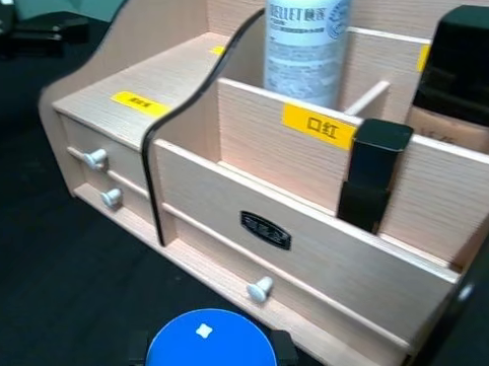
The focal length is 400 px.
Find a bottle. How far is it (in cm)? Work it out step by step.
Location: (307, 7)
Edges: (266, 37), (345, 42)
Size in the image = √((345 - 266)² + (42 - 37)²) = 79 px
True size ≈ 4.1 cm
Distance = focal length × true size / size in the image = 400 × 4.1 / 79 = 20.8 cm
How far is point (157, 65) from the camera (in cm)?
32.3
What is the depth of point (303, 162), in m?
0.229
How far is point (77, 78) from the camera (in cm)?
29.5
